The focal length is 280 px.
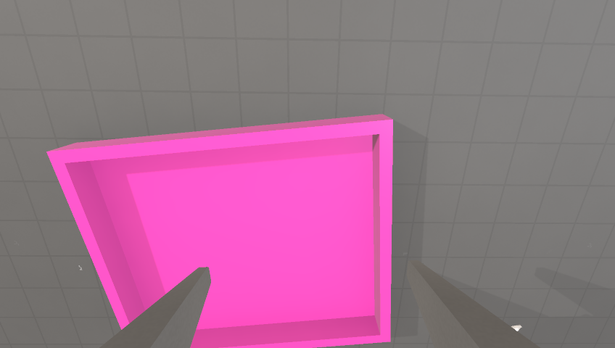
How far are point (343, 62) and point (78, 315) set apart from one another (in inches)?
8.94

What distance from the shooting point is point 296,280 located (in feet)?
0.57

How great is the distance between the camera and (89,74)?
134 mm

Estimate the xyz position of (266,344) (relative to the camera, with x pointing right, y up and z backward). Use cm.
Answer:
(-2.5, -10.3, -17.0)

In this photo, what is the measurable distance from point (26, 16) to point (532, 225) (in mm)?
279

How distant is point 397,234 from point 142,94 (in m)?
0.16

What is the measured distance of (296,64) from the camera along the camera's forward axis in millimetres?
133

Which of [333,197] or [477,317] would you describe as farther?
[333,197]

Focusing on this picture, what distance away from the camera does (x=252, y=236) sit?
0.531 ft

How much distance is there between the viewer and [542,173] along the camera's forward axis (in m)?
0.15

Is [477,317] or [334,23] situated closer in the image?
[477,317]

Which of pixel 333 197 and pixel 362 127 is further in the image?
pixel 333 197

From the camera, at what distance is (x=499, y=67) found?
135 millimetres

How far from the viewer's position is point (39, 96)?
0.14m

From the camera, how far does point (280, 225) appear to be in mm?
160

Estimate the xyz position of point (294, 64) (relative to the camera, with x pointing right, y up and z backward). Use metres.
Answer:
(-0.006, 0.052, -0.134)

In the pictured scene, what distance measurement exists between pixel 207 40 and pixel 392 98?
9.3cm

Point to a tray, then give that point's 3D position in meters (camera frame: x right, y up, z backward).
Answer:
(246,224), at (-0.035, -0.029, -0.159)
